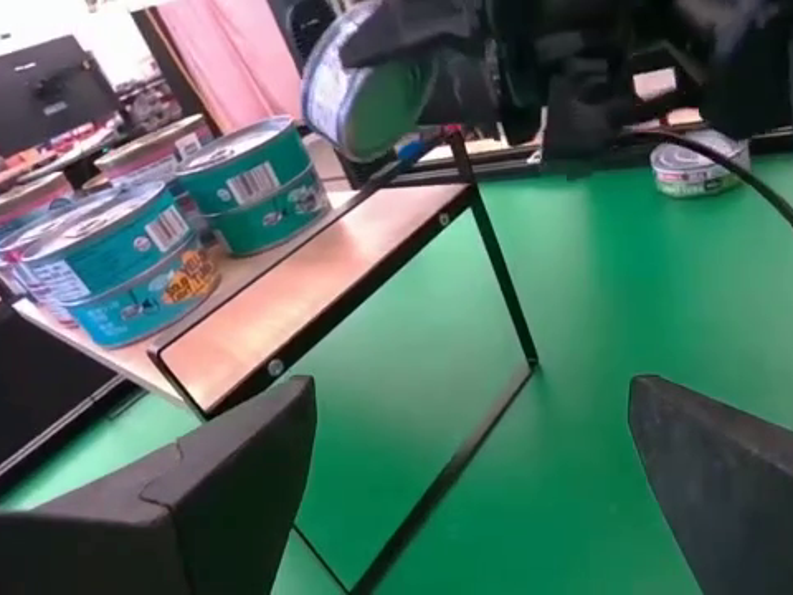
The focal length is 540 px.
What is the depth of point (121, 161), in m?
0.372
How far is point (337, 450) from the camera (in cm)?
38.9
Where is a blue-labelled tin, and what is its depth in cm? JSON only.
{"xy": [141, 306], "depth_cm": 29.4}
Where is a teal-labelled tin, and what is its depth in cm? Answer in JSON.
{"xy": [250, 162], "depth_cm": 32.6}
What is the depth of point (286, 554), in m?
0.326
